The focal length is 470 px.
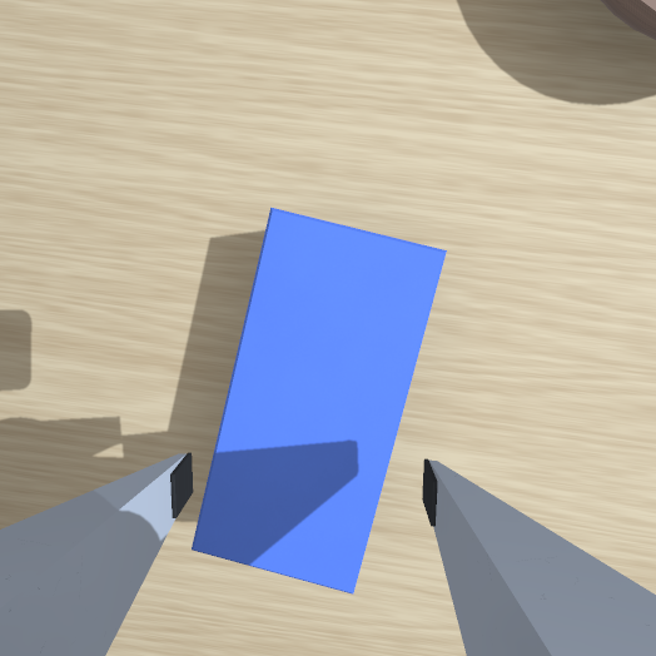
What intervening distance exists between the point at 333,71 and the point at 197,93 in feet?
0.20

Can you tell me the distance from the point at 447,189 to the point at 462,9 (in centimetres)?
7.5

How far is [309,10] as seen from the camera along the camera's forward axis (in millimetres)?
205

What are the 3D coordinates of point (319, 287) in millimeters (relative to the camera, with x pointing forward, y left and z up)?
(164, 3, 14)

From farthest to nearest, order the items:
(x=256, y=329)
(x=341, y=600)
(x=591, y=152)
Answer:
(x=341, y=600) → (x=591, y=152) → (x=256, y=329)

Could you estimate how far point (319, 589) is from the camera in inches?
8.81

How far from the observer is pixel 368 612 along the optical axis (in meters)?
0.22

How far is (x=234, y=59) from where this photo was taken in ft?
0.68

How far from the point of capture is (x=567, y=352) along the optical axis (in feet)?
0.69

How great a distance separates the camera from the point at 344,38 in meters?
0.20

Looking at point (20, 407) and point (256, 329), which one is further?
point (20, 407)

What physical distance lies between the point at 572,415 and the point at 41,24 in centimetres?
29.8

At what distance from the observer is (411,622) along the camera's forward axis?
0.730 feet

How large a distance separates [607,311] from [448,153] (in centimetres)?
9.9

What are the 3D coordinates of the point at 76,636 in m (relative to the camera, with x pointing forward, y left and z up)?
(0.081, 0.044, -0.054)

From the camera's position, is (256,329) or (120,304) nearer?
(256,329)

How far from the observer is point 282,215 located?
163mm
